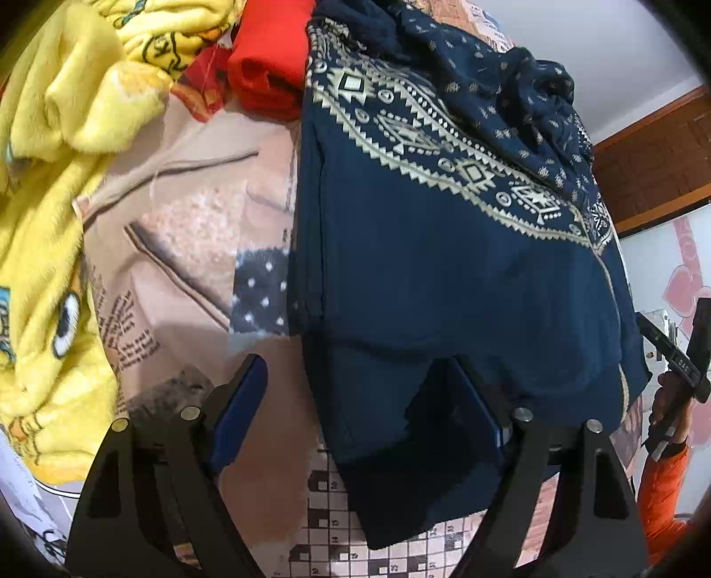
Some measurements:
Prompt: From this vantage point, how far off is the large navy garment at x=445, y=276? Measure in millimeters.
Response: 125 mm

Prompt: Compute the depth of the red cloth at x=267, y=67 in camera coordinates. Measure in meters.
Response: 0.135 m

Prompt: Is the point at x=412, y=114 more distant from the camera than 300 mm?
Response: No

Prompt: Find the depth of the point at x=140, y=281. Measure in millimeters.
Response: 104 mm

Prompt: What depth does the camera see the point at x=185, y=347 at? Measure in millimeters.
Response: 106 mm

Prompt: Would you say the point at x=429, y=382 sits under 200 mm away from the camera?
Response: Yes

